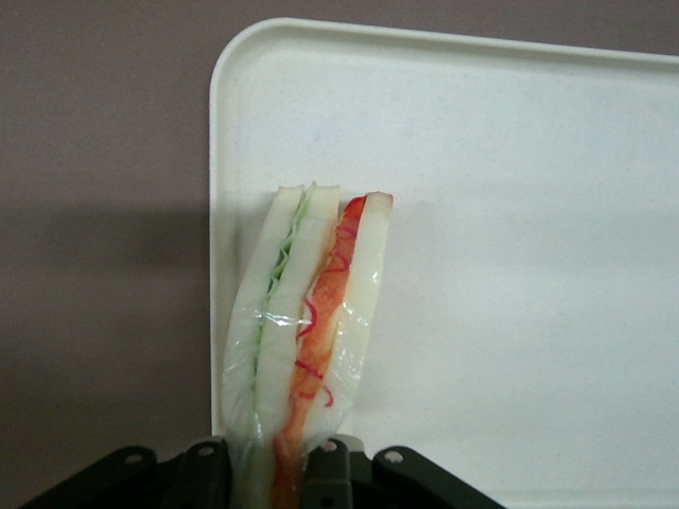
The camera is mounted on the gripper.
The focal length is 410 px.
Input: What's the distance to the sandwich located at (307, 329) from the camera position, in metres? A rough figure will do.
Output: 0.14 m.
Input: How far does the surface at (484, 106) lie from the point of view of this shot, in metres? A rough figure will do.
Output: 0.21 m.
Input: Taking the surface at (79, 380) as the reference, how far behind it is the surface at (628, 450) in depth, in metres? A rough figure will do.
Output: 0.04 m.
